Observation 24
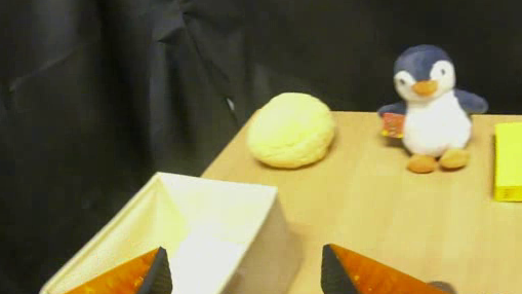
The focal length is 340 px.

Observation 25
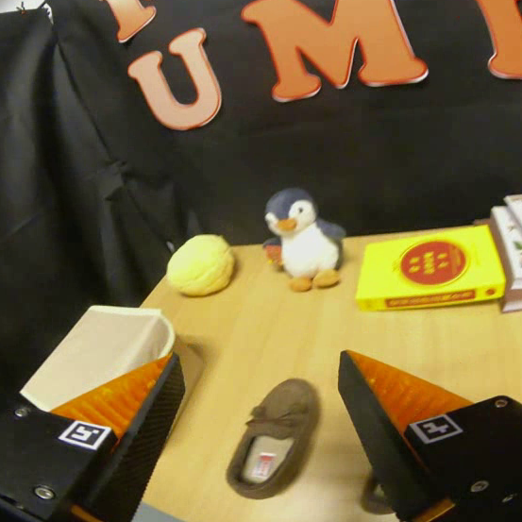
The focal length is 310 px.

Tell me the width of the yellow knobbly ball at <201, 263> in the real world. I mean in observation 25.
Around 155 millimetres, I'd say.
